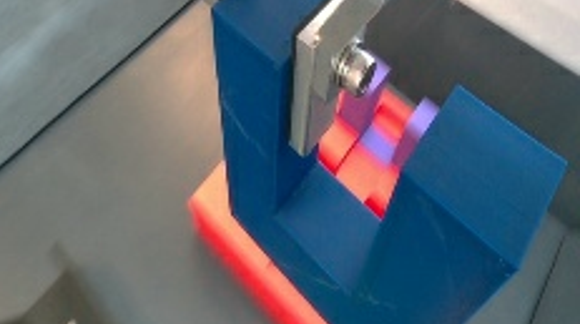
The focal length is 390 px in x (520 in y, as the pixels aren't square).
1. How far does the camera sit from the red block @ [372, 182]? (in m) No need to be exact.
0.42 metres
